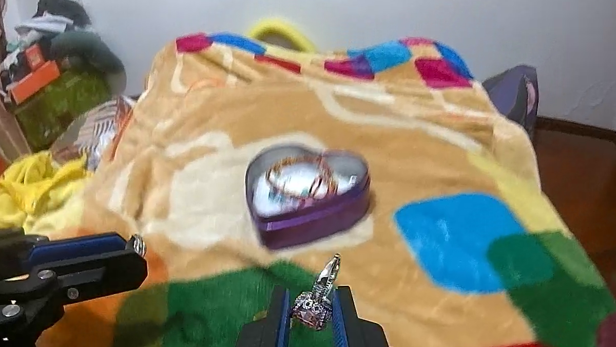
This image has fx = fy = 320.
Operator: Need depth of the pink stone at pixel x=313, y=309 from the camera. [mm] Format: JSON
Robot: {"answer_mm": 118}
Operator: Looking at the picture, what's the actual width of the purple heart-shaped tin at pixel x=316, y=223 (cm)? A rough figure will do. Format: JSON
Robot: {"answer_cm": 9}
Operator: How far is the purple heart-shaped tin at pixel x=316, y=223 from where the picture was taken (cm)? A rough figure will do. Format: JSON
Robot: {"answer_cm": 22}
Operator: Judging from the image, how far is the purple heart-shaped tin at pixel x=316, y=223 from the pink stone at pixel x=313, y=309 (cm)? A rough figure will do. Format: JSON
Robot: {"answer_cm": 11}
